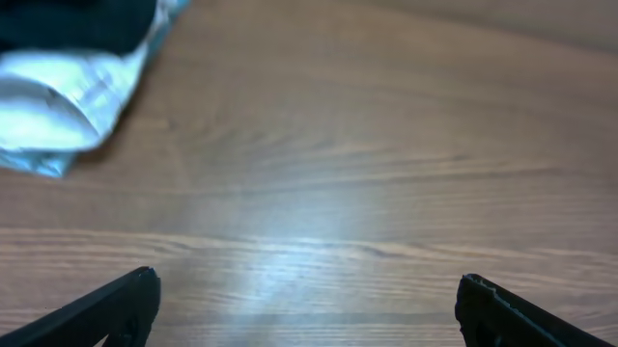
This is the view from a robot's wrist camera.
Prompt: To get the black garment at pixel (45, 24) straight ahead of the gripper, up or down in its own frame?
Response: up

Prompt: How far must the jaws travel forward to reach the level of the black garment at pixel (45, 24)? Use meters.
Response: 0.20

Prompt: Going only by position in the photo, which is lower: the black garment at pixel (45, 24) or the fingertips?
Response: the fingertips

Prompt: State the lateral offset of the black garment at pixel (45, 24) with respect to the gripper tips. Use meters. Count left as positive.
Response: 0.21

